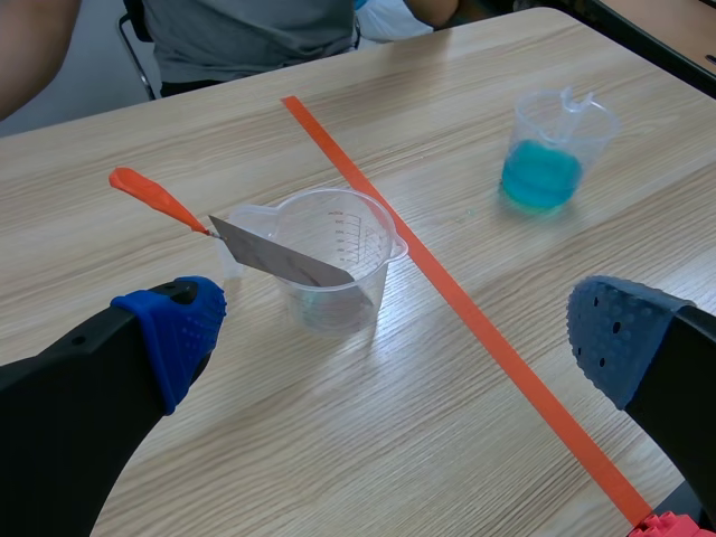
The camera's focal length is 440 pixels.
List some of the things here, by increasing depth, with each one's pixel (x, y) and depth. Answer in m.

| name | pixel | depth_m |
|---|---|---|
| orange-handled palette knife | [251, 250] | 0.265 |
| orange tape strip | [621, 492] | 0.301 |
| clear plastic measuring cup | [348, 229] | 0.349 |
| cup with blue liquid | [556, 138] | 0.387 |

